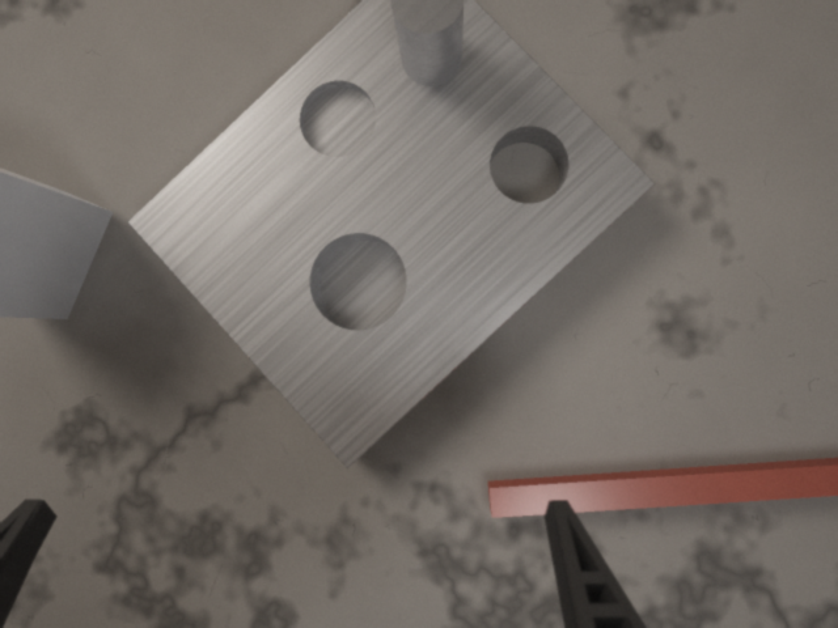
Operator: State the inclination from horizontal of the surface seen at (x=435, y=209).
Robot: 0°
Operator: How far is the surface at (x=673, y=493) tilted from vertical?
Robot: 90°
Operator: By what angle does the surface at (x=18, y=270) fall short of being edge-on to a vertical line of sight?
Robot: 0°
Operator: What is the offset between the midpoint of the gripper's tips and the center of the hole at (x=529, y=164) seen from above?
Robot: 10 cm
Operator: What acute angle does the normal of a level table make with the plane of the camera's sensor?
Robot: 86°
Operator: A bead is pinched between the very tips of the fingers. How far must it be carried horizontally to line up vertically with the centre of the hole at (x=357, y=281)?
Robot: 5 cm
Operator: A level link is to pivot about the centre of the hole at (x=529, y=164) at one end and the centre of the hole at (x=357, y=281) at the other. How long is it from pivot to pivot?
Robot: 7 cm
